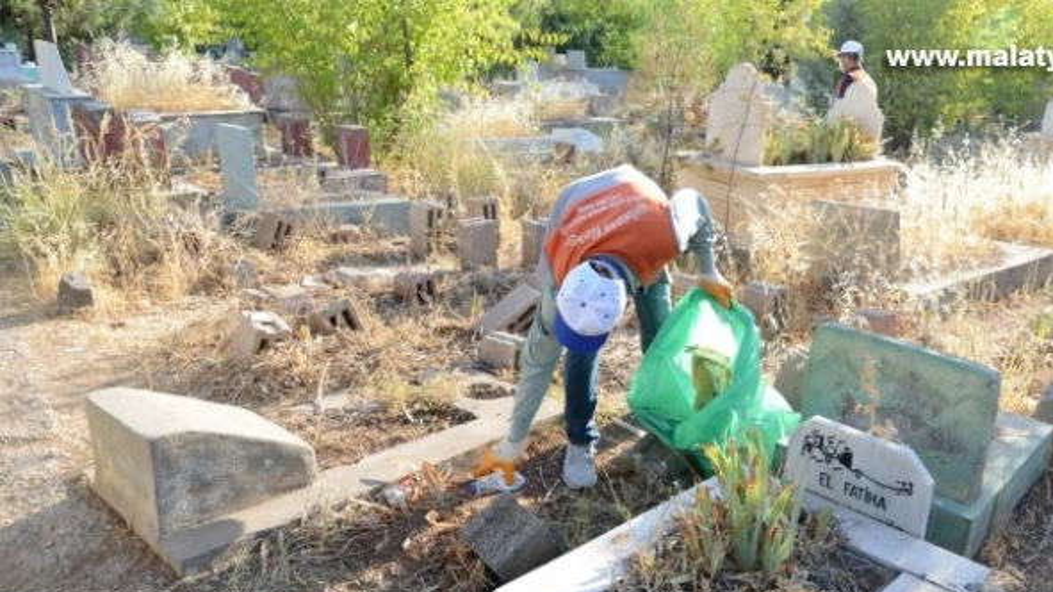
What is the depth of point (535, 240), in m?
6.28
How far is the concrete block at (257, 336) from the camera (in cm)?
444.1
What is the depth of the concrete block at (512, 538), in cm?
289.6
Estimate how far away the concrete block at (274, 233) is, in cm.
625.8
